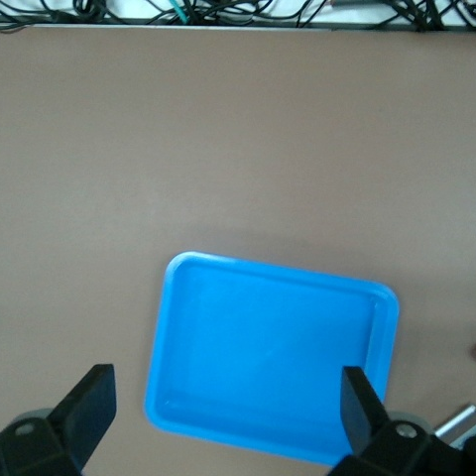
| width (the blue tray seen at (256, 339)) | 33.4 cm |
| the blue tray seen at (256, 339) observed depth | 57.5 cm |
